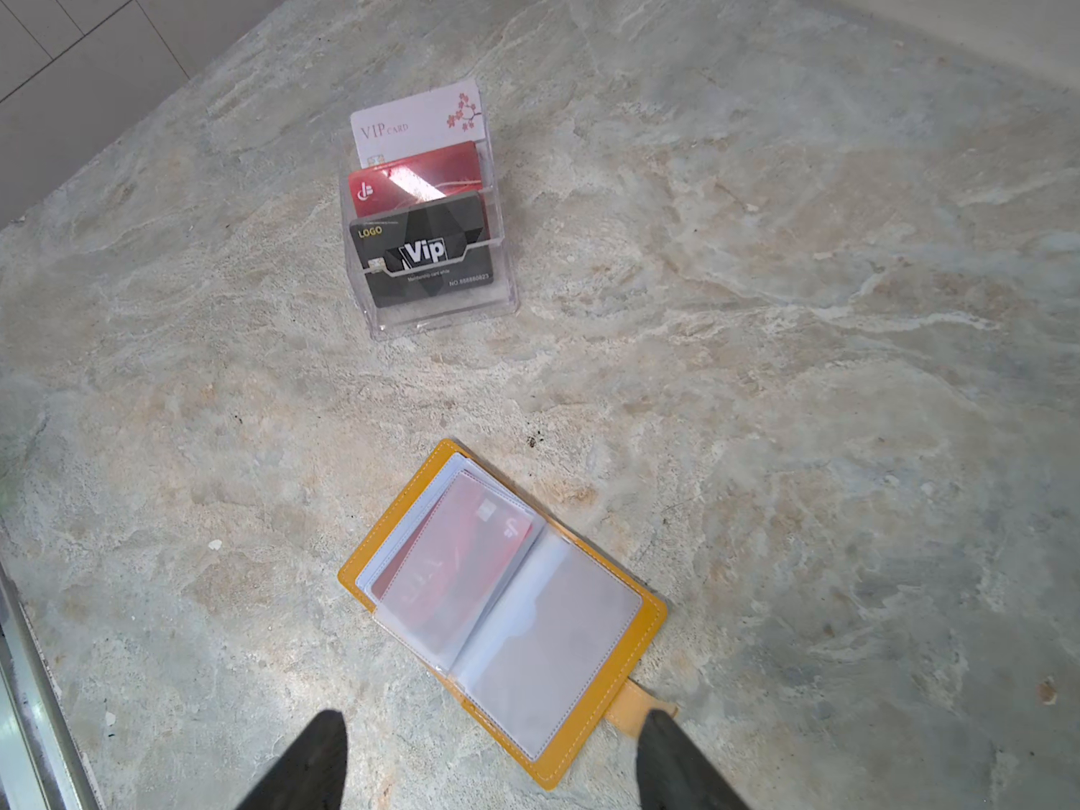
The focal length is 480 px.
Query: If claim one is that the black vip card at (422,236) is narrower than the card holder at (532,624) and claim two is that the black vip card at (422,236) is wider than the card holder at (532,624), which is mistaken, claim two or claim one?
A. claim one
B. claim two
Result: B.
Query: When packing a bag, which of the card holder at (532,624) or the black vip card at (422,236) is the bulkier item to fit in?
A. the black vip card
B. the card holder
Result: B.
